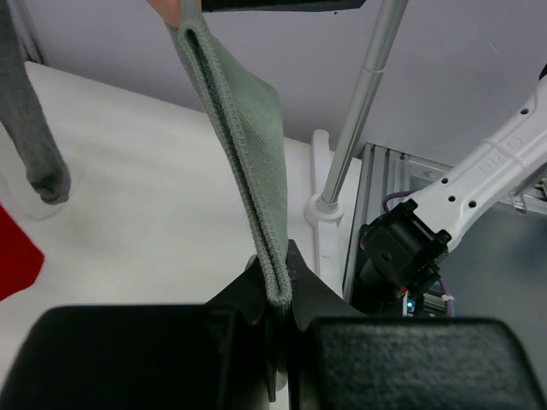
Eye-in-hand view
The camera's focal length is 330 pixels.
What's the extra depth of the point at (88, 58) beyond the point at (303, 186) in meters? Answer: Around 0.11 m.
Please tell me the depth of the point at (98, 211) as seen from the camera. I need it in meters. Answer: Around 0.48 m.
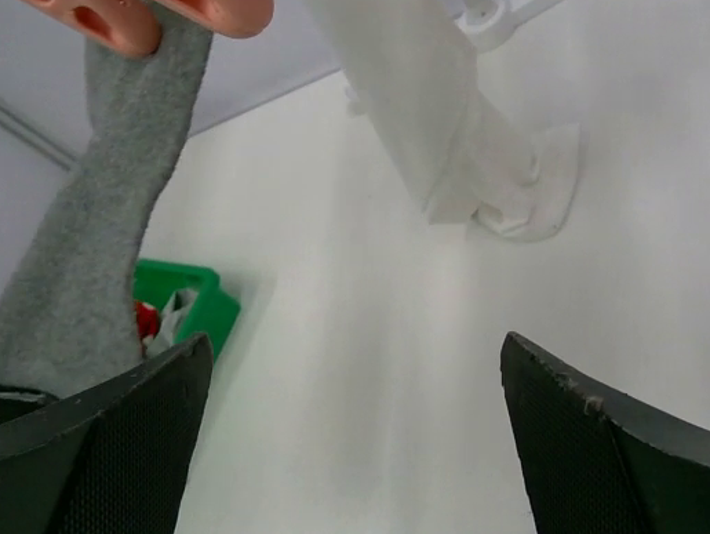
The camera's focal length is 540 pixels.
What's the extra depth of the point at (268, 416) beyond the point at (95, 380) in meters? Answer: Around 0.34 m.
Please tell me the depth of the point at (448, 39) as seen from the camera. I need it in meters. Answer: Around 0.34 m.
